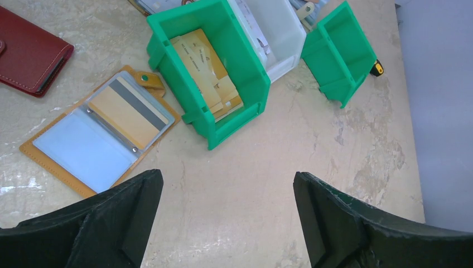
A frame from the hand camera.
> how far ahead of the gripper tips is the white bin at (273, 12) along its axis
Roughly 14 inches.
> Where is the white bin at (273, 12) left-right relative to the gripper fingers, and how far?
Around 3 inches to the right.
